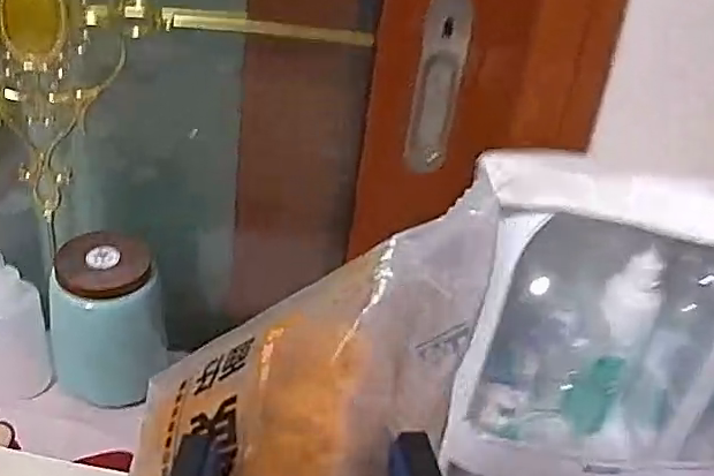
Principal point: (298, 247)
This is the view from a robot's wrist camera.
What are the coordinates, in cm, of the pale blue jar in a camera-centered frame with axes x forward, y left, z up?
=> 57.6, 16.5, -4.6
